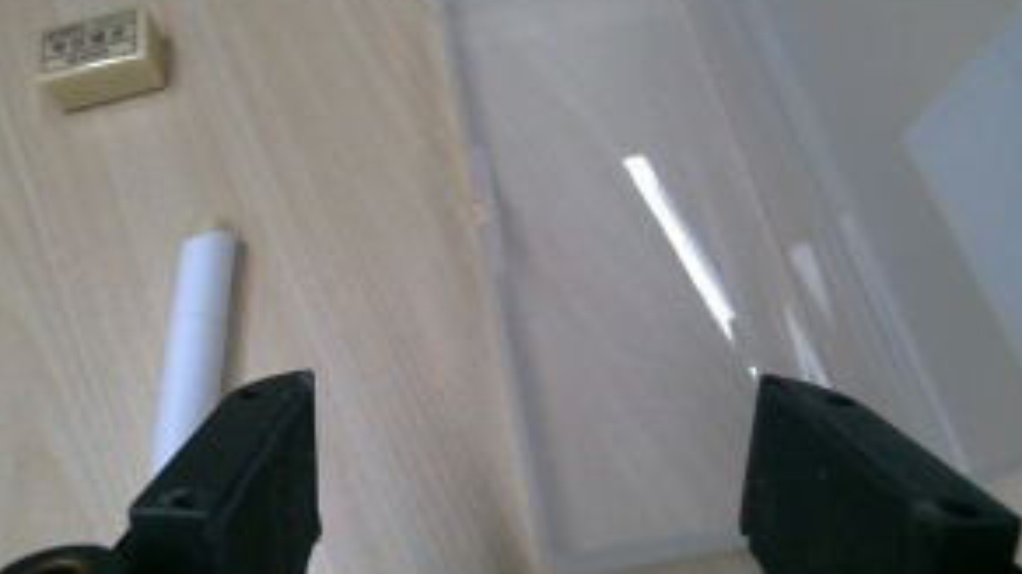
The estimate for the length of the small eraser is 1.3 inches.
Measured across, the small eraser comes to 0.9 inches.
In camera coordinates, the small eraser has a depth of 8.3 inches.
